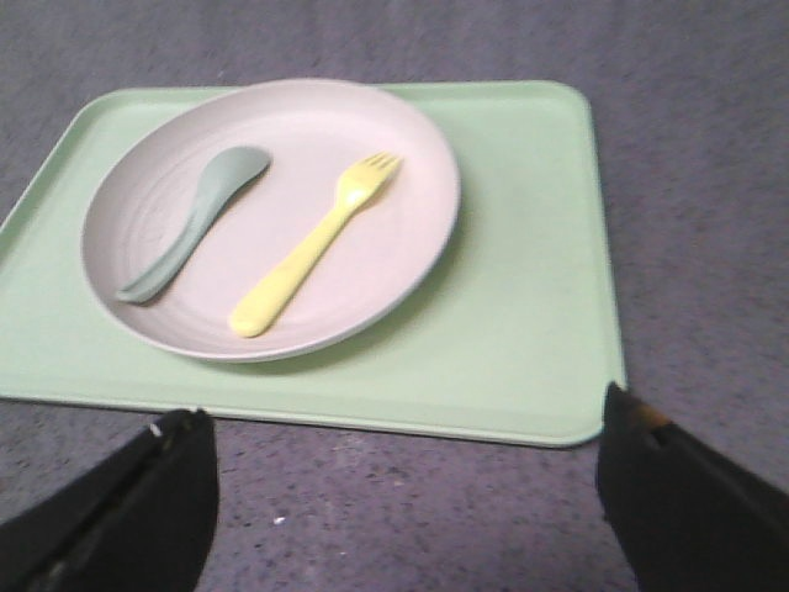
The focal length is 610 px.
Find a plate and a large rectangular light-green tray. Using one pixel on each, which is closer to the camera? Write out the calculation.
Plate: at (316, 123), depth ≈ 42.4 cm
Large rectangular light-green tray: at (502, 350), depth ≈ 31.1 cm
Comparison: 31.1 < 42.4
Answer: large rectangular light-green tray
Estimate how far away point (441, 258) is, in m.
0.352
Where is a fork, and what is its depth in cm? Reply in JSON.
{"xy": [365, 178], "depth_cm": 38.0}
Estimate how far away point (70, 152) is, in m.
0.452
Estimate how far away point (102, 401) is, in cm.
31.5
